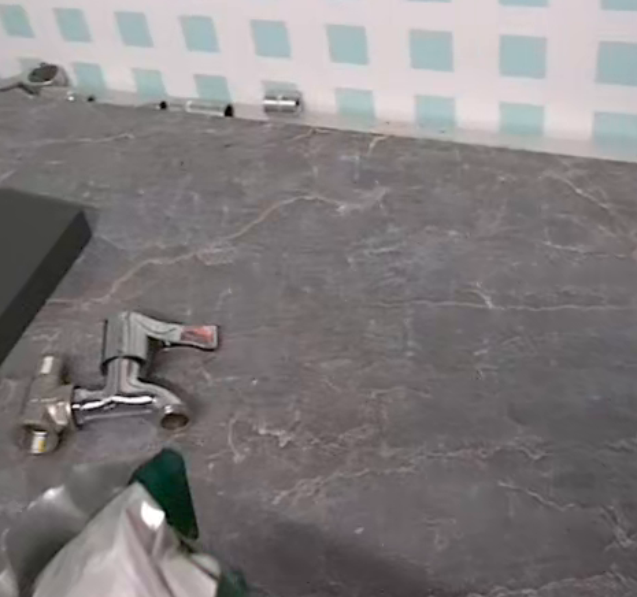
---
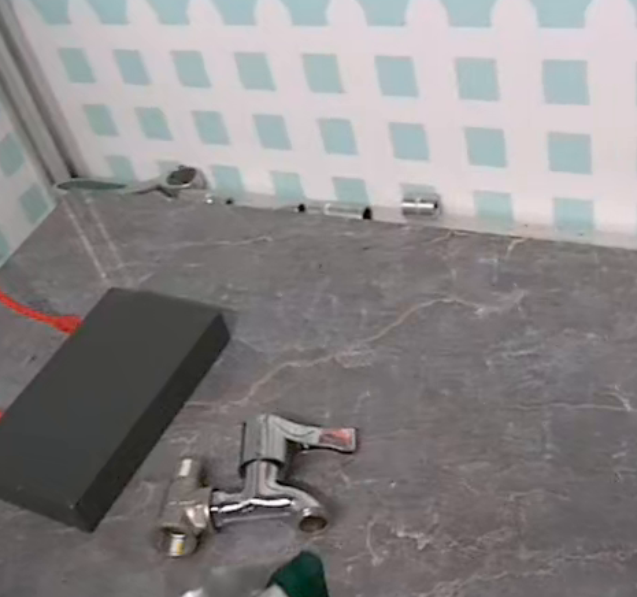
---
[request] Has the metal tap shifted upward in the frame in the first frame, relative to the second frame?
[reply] yes
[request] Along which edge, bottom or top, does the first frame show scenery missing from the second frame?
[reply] bottom
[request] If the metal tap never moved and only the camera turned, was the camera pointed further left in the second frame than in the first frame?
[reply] yes
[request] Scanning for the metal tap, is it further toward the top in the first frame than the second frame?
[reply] yes
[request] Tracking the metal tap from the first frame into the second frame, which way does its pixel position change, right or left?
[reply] right
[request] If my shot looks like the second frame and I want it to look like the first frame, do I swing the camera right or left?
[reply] right
